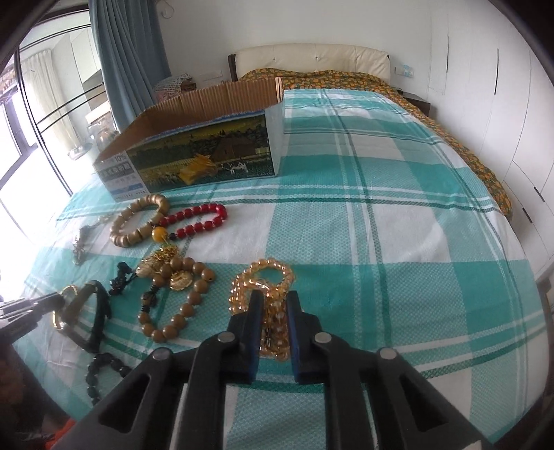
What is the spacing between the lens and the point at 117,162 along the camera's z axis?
0.221 meters

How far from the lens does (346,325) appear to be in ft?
0.431

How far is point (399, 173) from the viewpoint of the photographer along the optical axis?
0.757ft

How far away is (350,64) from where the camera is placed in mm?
1521

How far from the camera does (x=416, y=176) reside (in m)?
0.224

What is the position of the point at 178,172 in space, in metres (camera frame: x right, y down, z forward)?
(-0.120, -0.086, 0.243)

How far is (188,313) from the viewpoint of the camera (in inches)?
5.74

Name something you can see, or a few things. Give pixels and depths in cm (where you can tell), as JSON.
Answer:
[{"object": "brown bead string", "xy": [184, 300]}, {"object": "red bead bracelet", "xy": [197, 218]}, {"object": "yellow bead necklace", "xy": [266, 273]}, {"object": "bed", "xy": [332, 75], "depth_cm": 155.9}]

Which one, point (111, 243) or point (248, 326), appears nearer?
point (248, 326)

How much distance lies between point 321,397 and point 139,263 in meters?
0.188

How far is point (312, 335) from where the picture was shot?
82 millimetres

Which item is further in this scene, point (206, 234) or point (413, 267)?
point (206, 234)

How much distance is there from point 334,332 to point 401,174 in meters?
0.218

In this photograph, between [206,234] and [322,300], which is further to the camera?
[206,234]

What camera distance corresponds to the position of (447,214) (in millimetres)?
178

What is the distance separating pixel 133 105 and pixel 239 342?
2.016m

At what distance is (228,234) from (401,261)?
0.158m

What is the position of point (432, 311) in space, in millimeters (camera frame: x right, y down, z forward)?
(123, 55, 122)
